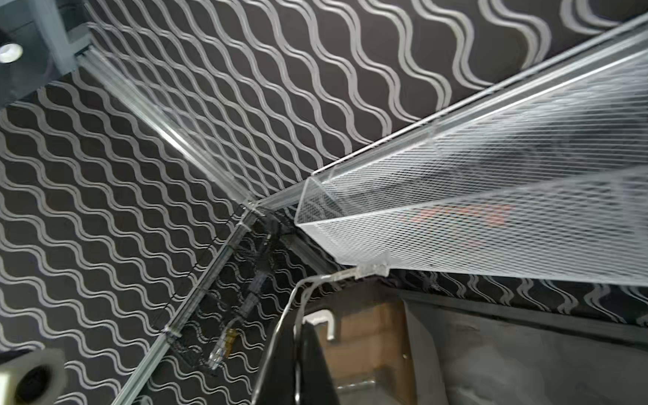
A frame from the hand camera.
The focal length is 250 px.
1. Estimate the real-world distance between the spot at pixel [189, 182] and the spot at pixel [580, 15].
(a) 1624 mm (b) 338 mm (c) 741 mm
c
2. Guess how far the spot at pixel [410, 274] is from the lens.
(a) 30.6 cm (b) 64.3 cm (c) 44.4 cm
b
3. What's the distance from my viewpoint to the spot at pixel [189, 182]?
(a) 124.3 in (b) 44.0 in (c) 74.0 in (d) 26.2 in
d
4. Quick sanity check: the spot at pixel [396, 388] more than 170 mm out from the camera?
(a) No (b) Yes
b
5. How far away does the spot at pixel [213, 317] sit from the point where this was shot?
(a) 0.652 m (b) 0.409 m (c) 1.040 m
a
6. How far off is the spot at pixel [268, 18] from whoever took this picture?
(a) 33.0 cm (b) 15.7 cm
a
